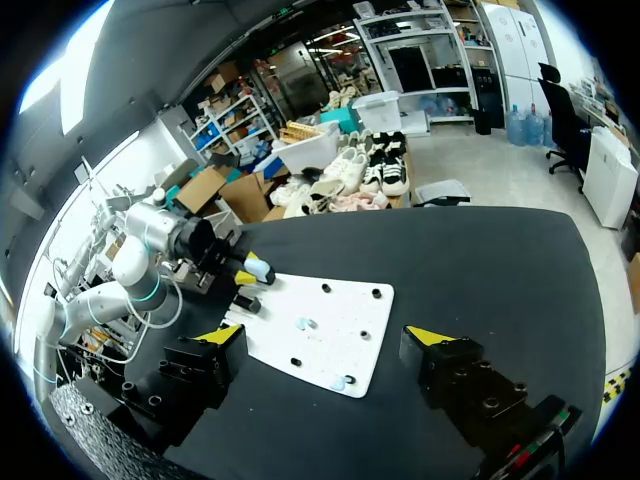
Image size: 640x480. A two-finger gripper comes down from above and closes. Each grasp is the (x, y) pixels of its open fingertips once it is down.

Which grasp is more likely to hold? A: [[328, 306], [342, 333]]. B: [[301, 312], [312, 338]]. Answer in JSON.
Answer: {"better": "B", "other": "misses"}

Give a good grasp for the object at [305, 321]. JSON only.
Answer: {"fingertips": [[306, 335], [308, 313]]}

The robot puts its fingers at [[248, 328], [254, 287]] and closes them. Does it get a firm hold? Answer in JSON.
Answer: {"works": false, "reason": "blocked"}

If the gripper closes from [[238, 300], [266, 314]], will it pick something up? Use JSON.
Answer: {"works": true}

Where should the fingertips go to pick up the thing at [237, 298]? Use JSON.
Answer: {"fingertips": [[236, 307], [268, 304]]}

